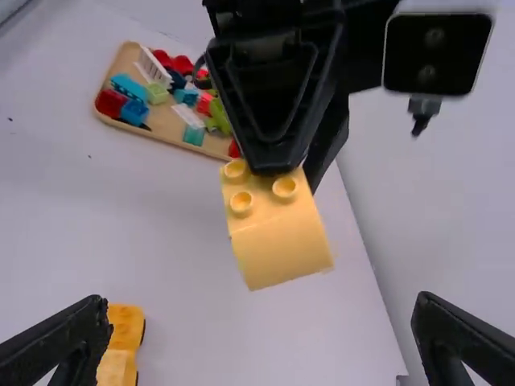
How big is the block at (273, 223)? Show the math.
True span ≈ 3.7 cm
Edge pixels: (261, 177), (289, 279)
Apparent span = √((289 - 261)² + (279 - 177)²) = 106 px
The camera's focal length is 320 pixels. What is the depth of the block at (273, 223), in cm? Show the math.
Distance = focal length · true span / apparent span = 320 · 3.7 / 106 = 11.2 cm
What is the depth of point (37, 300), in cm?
29.9
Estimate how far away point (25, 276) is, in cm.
30.7
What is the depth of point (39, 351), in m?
0.067
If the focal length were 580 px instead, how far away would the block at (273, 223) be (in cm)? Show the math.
Distance = focal length · true span / apparent span = 580 · 3.7 / 106 = 20.2 cm
